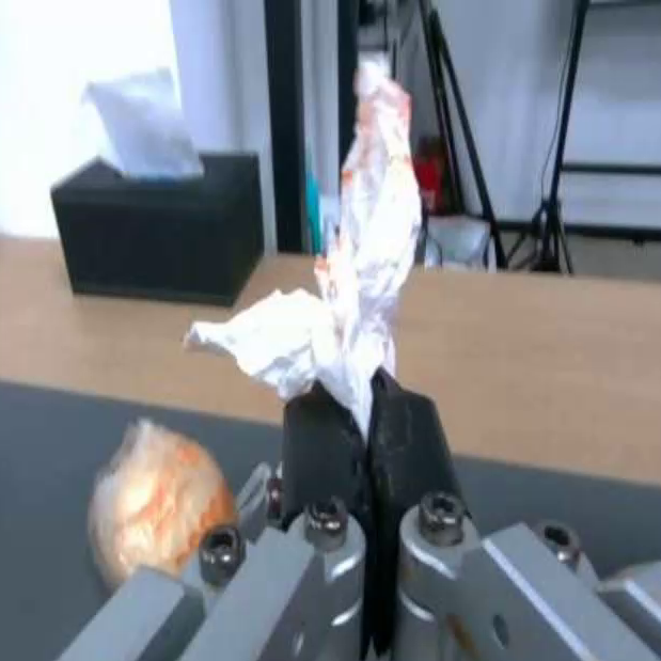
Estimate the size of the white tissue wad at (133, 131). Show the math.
True span ≈ 9.2 cm
Edge pixels: (101, 140), (183, 119)
Span in pixels = √((183 - 101)² + (140 - 119)²) = 85 px
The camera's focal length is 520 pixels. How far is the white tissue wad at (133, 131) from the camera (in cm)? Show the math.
Distance from the camera = focal length × true span / span in pixels = 520 × 9.2 / 85 = 56.3 cm
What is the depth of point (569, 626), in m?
0.07
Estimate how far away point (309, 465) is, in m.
0.11
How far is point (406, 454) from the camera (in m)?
0.11
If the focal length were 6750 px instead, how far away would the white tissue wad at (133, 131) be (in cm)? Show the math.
Distance from the camera = focal length × true span / span in pixels = 6750 × 9.2 / 85 = 730.6 cm
